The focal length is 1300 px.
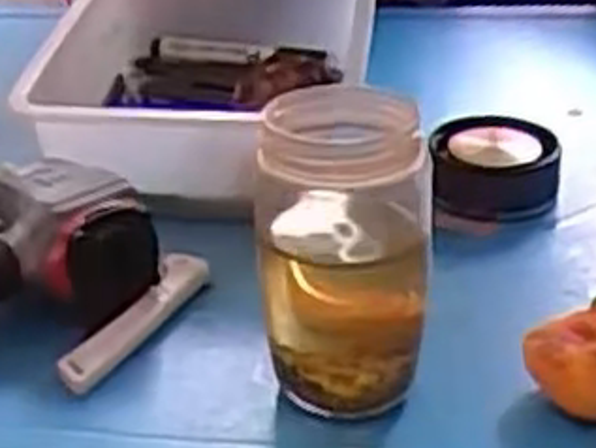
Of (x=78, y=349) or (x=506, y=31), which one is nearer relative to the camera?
(x=78, y=349)

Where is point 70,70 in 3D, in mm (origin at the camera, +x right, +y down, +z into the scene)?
(-163, -109, 921)

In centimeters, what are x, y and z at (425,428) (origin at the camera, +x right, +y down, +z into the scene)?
(5.6, 9.0, 60.1)

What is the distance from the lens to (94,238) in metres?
0.654

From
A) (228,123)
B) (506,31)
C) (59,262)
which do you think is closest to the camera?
(59,262)

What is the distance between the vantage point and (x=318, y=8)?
896mm

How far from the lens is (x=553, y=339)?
604 mm

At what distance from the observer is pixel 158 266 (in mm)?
663

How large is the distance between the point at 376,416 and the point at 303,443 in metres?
0.035

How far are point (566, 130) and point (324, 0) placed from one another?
18.2cm

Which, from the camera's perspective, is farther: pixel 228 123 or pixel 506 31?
pixel 506 31

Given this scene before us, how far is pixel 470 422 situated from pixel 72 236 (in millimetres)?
207

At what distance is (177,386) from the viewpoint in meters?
0.635

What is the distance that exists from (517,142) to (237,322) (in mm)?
216

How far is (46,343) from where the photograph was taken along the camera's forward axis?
0.636 m

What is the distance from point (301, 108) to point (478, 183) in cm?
19.8

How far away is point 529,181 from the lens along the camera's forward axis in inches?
30.06

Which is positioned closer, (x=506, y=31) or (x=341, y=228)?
(x=341, y=228)

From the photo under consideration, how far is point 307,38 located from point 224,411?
1.204ft

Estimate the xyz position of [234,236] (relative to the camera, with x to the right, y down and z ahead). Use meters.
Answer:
(-0.037, 0.007, 0.756)

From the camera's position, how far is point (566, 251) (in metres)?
0.737

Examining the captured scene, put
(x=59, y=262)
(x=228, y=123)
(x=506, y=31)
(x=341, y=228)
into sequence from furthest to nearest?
(x=506, y=31) → (x=228, y=123) → (x=59, y=262) → (x=341, y=228)

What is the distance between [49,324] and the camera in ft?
2.099
